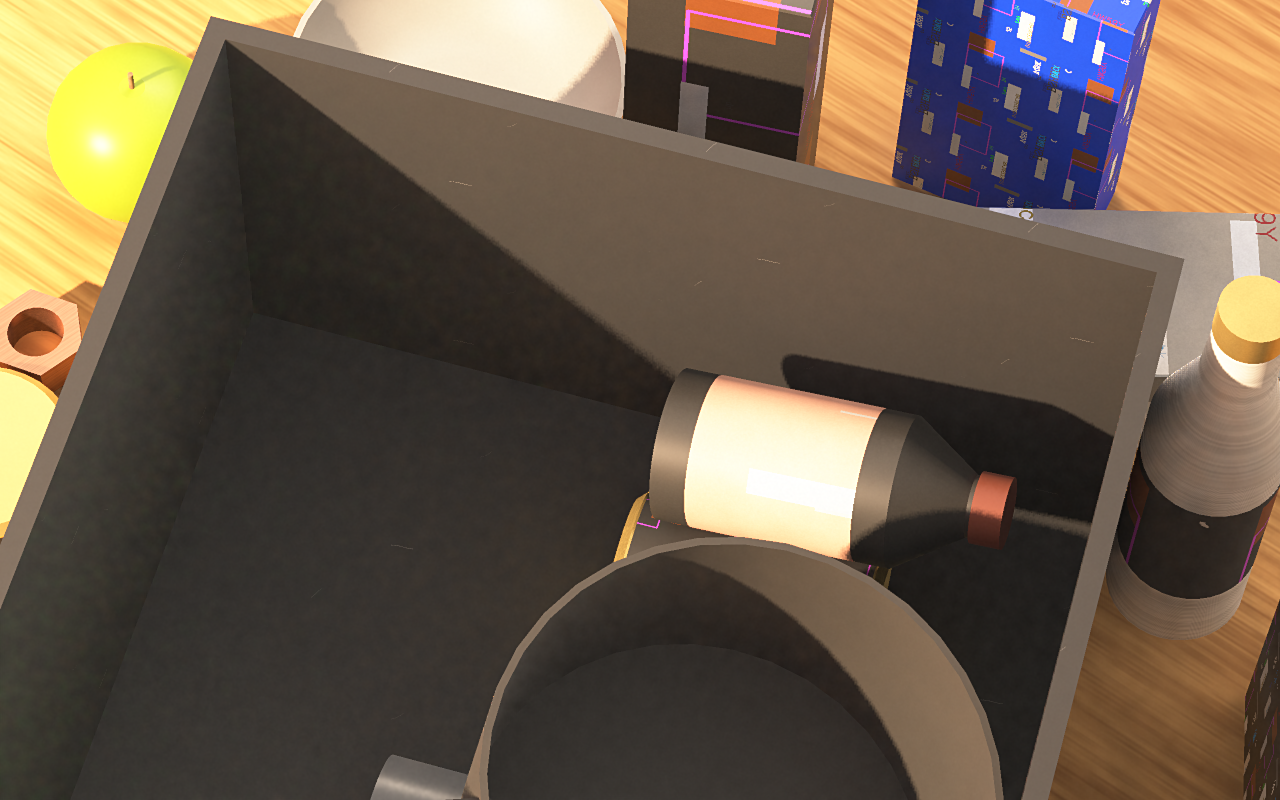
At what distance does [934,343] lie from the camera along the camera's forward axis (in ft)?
5.744

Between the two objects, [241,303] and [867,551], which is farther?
[241,303]

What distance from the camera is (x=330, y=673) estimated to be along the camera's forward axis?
1804mm

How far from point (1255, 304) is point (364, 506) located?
0.419m

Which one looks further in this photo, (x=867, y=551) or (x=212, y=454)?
(x=212, y=454)

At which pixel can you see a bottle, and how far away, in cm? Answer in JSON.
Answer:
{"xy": [818, 473], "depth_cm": 170.6}

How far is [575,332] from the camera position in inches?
71.85

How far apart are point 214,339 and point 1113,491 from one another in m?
0.424

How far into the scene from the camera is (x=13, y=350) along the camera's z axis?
1.856 meters

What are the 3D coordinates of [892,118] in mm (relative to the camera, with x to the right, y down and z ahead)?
(116, -129, 1952)

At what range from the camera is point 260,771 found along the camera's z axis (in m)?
1.781

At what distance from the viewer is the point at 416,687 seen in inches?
70.95

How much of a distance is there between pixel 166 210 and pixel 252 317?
217 millimetres

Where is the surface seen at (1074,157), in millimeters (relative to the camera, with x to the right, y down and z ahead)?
(190, -106, 1857)

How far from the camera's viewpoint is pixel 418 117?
1.710 meters

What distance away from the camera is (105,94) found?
6.101ft

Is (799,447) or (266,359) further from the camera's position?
(266,359)

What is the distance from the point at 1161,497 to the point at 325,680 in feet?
1.187
